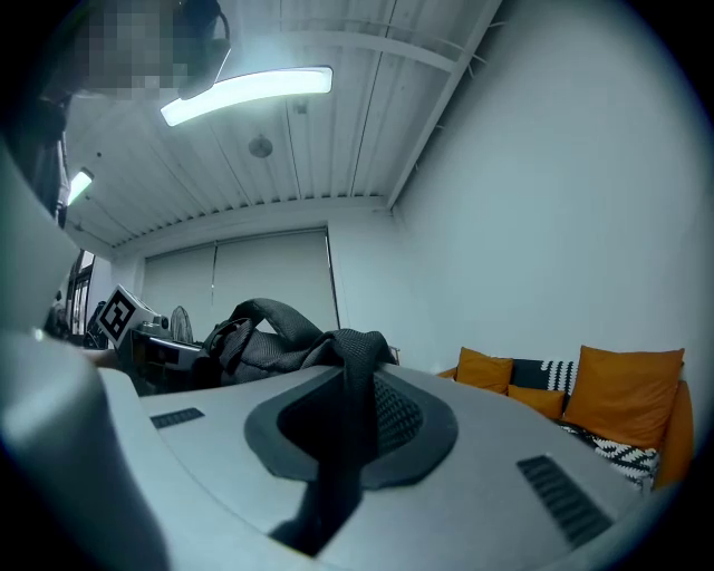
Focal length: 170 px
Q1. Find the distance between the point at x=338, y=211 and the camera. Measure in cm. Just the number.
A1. 221

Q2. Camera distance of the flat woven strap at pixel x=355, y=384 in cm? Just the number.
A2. 8

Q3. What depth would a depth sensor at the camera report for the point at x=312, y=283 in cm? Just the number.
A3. 208

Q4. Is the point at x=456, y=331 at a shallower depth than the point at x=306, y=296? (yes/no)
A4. Yes

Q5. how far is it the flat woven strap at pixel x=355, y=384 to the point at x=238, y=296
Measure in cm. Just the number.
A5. 238

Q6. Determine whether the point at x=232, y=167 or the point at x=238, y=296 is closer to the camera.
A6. point at x=232, y=167

